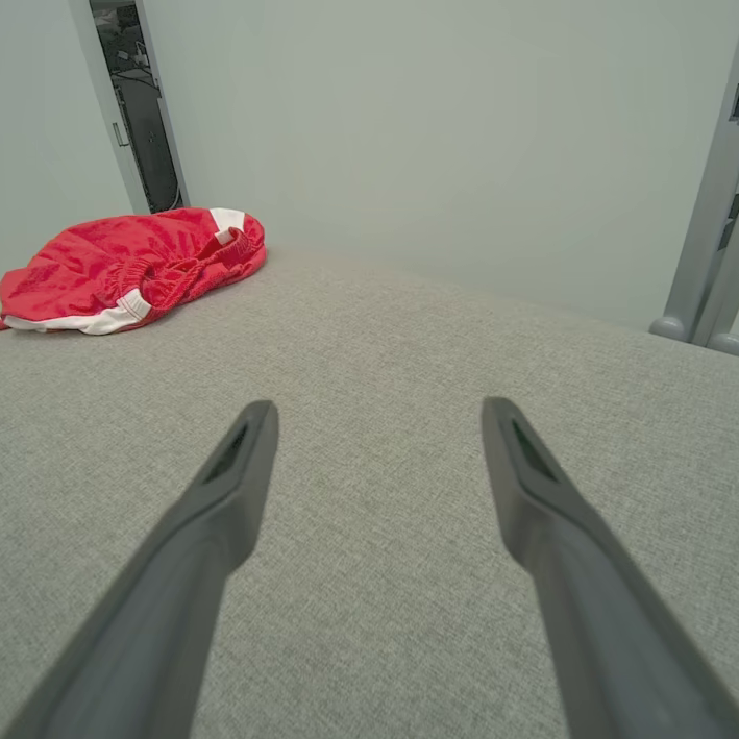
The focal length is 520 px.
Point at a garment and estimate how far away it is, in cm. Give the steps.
Pixel: (126, 267)
Endpoints: (0, 293), (264, 249)
Apparent span = √((264 − 0)² + (293 − 249)²) = 268 px
Actual span ≈ 24.0 cm
Depth = focal length × actual span ÷ apparent span = 520 × 24.0 ÷ 268 = 46.6 cm
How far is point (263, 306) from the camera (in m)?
0.437
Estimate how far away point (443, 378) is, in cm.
32.7
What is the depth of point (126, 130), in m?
0.841
